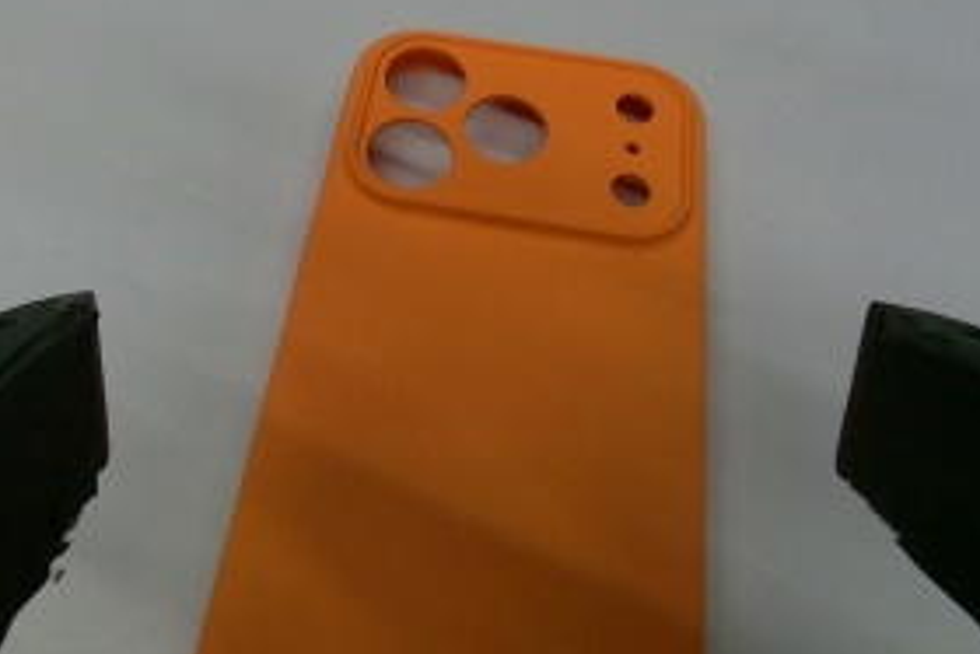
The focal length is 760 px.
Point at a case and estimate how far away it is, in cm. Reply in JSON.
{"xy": [512, 368], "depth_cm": 13.5}
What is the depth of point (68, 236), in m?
0.157
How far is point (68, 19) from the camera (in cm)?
18.4
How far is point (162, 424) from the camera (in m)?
0.139
